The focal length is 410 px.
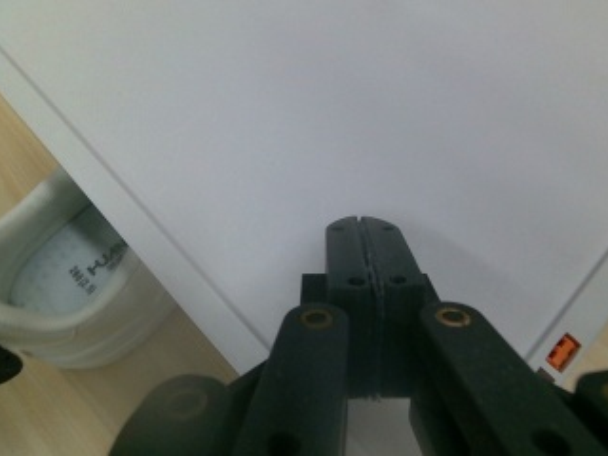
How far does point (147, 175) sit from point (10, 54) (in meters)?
0.075

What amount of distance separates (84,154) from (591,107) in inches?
6.52

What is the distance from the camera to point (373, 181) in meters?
0.126

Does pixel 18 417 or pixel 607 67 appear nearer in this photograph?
pixel 607 67

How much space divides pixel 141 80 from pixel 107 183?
0.040 metres

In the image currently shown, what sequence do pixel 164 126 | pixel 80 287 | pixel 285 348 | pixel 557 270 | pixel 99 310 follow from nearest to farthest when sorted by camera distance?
pixel 285 348
pixel 557 270
pixel 164 126
pixel 99 310
pixel 80 287

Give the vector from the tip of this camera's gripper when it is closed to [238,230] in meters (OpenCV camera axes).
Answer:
(-0.033, -0.006, 0.010)

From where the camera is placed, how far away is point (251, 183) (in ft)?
0.418

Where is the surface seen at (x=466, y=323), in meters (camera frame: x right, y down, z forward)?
(0.026, 0.016, 0.066)

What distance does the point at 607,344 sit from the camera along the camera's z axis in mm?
266

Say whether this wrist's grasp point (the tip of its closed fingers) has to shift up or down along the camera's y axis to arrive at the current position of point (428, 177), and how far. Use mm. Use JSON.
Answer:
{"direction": "up", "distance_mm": 22}

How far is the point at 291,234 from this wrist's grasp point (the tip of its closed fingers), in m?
0.020

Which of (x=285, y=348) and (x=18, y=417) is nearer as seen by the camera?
(x=285, y=348)

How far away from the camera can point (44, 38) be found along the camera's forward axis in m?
0.152

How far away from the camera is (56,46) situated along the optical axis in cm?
15.1

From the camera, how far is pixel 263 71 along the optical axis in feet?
0.469

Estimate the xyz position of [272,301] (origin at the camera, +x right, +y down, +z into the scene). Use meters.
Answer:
(-0.008, 0.020, 0.114)

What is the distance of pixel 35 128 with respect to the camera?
0.137m

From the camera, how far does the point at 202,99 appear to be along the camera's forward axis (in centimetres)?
14.0

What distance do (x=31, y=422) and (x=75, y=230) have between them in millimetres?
124

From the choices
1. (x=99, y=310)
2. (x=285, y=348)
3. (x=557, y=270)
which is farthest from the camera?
(x=99, y=310)

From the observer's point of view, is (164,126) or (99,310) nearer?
(164,126)

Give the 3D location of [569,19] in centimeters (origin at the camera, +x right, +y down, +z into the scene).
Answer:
(9.7, -7.6, 14.5)

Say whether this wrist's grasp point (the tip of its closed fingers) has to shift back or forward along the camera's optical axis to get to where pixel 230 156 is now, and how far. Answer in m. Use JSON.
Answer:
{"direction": "forward", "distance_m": 0.019}

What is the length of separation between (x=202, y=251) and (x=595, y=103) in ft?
0.447

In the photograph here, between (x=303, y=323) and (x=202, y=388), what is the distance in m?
0.018

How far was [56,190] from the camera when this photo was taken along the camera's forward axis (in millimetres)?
252
